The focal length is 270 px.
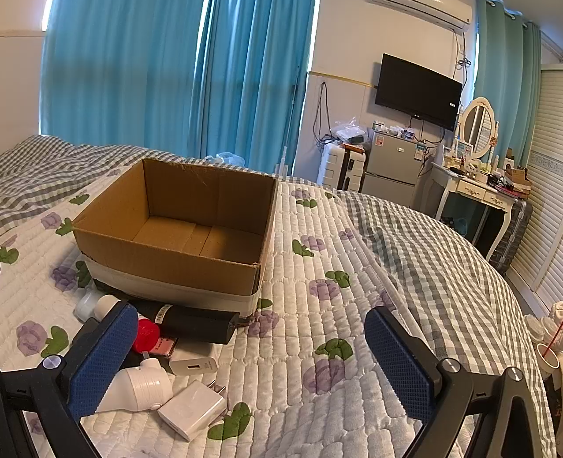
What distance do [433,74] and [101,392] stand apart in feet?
8.008

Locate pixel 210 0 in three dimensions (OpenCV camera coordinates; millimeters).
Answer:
(-550, -2008, 1695)

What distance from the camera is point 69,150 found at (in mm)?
652

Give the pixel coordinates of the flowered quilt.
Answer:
(319, 327)

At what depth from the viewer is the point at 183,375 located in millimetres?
240

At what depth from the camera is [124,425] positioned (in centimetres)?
16.2

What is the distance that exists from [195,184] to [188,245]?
0.312 ft

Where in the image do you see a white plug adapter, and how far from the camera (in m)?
(192,413), 0.191 m

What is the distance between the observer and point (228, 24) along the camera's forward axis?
185.1 cm

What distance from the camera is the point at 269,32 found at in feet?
6.074

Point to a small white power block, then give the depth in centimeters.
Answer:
(193, 365), 24.2 centimeters

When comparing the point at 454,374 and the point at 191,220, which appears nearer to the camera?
the point at 454,374

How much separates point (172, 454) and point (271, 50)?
2.450 meters

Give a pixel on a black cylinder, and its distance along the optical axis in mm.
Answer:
[191, 322], 251 mm

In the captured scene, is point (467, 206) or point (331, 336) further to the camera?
point (467, 206)

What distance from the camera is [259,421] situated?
0.198m

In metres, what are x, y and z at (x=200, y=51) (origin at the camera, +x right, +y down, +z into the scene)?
(-0.654, -1.524, 1.892)

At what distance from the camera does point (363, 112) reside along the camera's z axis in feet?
6.492

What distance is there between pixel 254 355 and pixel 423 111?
223.3 cm

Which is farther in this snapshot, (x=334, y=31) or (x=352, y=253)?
(x=334, y=31)

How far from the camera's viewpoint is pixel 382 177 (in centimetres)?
180.3
